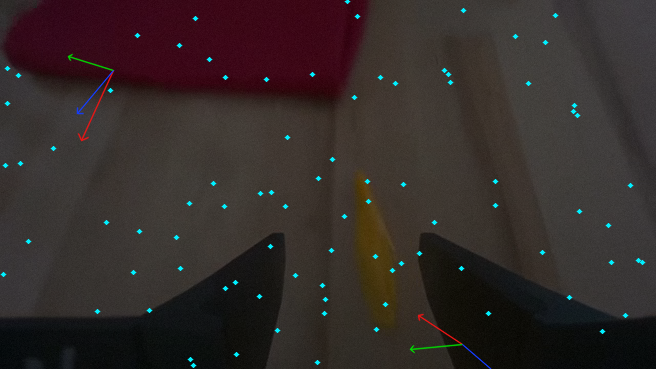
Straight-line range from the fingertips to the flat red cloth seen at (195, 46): 18.4 centimeters.
